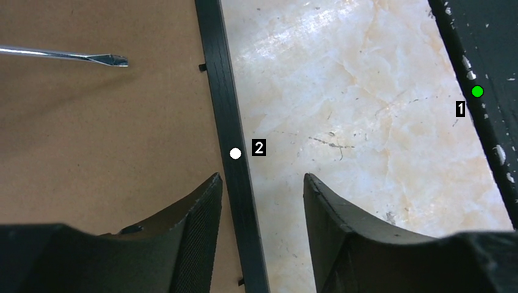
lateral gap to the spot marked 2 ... 2 centimetres left
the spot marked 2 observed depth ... 18 centimetres
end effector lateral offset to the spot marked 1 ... 15 centimetres right
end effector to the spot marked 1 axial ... 6 centimetres
